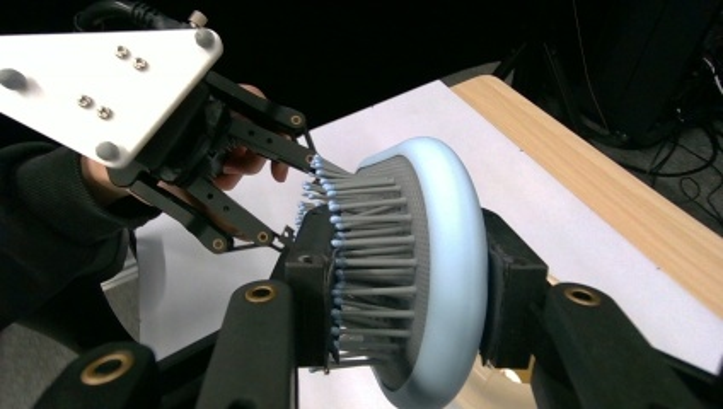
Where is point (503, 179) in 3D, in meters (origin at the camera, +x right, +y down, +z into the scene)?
(0.176, -0.030, 0.455)

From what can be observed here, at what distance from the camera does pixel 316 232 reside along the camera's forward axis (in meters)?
0.09

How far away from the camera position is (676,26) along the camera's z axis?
1045mm

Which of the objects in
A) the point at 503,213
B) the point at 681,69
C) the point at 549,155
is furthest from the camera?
the point at 681,69

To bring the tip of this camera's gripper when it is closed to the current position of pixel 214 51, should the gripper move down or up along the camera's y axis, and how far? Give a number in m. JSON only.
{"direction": "up", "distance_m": 0.068}

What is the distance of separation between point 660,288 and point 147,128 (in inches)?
16.90

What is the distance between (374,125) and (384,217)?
48.9 centimetres

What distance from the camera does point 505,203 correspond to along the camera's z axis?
1.419 ft

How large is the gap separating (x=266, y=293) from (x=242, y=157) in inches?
7.23

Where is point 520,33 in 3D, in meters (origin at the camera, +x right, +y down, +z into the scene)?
(0.585, -0.626, 1.347)

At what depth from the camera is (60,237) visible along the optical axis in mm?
258

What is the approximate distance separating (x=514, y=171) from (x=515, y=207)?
0.06 metres

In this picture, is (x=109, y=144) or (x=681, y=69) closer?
(x=109, y=144)

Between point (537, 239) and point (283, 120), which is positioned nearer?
point (283, 120)

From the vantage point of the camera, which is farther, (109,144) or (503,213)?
(503,213)

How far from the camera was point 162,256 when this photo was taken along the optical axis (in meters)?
0.46

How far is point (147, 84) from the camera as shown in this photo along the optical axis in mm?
141

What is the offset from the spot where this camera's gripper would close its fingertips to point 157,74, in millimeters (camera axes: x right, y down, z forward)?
(-87, -57, 29)

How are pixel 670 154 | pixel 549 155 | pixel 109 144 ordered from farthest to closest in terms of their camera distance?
pixel 670 154 > pixel 549 155 > pixel 109 144

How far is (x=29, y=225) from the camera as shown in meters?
0.24

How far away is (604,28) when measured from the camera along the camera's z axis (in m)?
1.19

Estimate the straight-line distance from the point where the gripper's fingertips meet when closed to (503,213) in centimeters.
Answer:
34.7

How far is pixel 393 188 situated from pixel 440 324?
3.5 centimetres

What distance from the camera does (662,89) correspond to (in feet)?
3.77

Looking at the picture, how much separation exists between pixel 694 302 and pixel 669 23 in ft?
3.63

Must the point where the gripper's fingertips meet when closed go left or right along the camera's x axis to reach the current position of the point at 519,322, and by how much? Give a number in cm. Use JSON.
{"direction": "right", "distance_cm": 2.3}

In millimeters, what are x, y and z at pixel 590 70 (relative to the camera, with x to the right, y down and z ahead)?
(811, -472, 1298)
